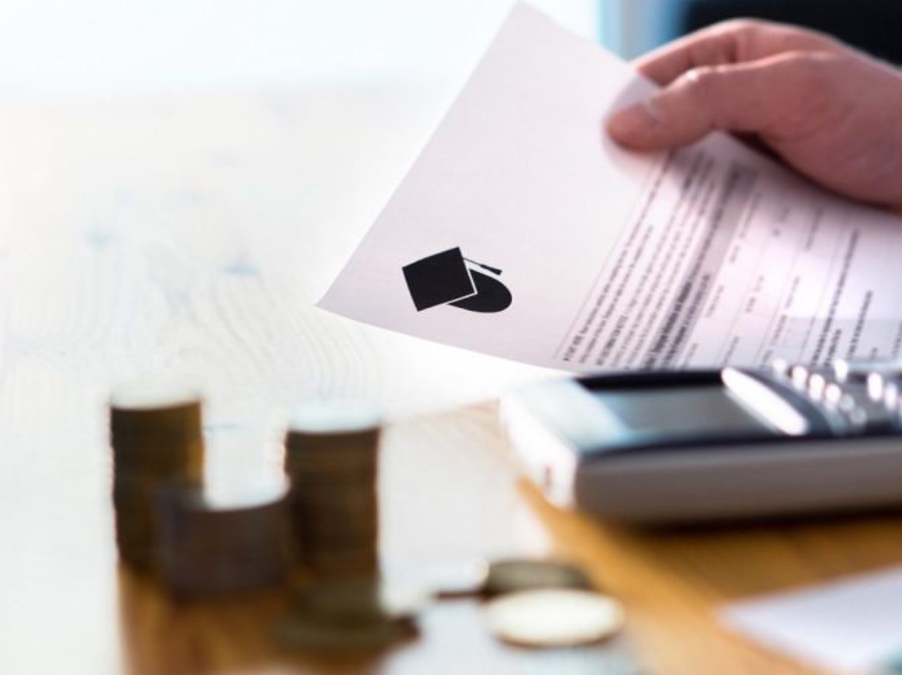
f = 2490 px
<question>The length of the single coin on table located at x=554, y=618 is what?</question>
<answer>2.4 cm</answer>
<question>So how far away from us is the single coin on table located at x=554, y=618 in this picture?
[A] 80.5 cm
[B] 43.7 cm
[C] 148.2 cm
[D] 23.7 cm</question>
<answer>[B]</answer>
